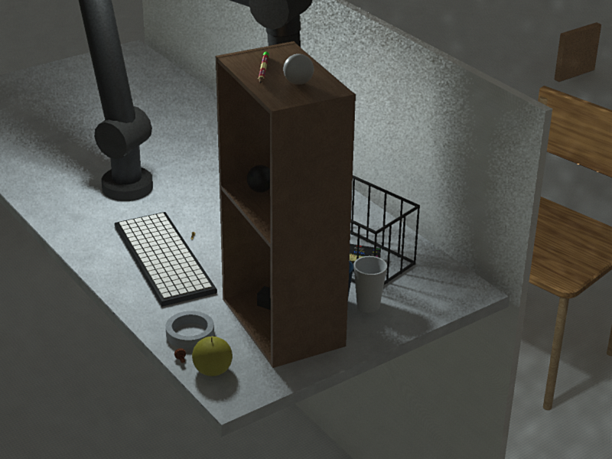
> From the surface at <50, 265>, how far is the ball at <298, 69>?
8.0 feet.
> Checking: how far is the ball at <298, 69> from my camera right now?
7.3 feet.
> Who's closer to the camera, the keyboard at <164, 258> or the pencil at <263, 66>?
The pencil.
> The block at <264, 297>: more than 20 feet from the lens or not?
No.
> Let me know the depth of the surface at <362, 204>.
9.9 feet.
> how far apart the block at <264, 297> and the surface at <164, 243>
1.1 feet.
> What depth would a depth sensor at the camera report for the surface at <408, 310>?
8.7 feet.
> With the surface at <164, 243> as zero, what's the depth of the surface at <50, 265>?
5.3 feet.
